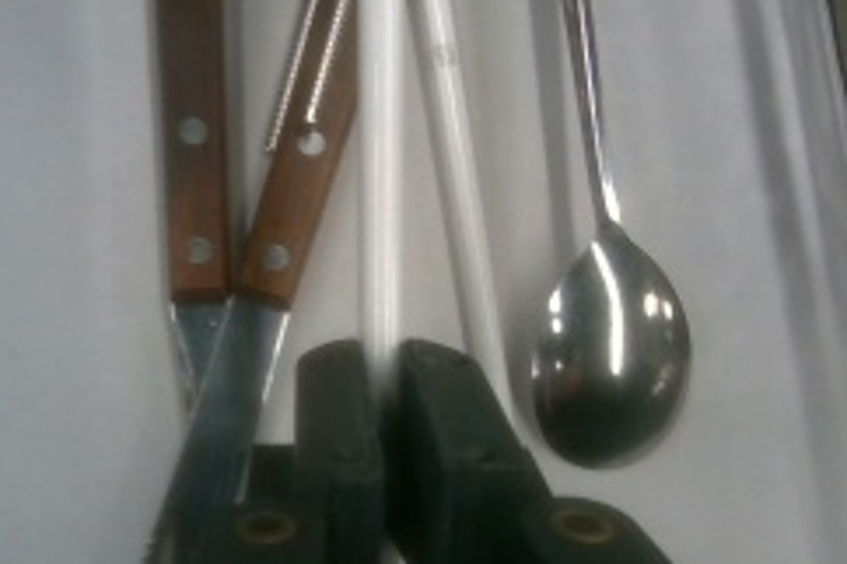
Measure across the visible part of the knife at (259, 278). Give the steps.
Real size ≈ 1.3 cm
Endpoints: (239, 272), (296, 289)
Size in pixels = √((296 - 239)² + (289 - 272)²) = 59 px
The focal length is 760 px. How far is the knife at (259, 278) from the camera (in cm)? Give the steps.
Depth = focal length × real size / size in pixels = 760 × 1.3 / 59 = 16.7 cm
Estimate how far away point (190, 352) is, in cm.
16.7
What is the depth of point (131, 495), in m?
0.165
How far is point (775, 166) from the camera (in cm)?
19.0
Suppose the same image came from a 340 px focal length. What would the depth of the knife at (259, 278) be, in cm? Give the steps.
Depth = focal length × real size / size in pixels = 340 × 1.3 / 59 = 7.5 cm
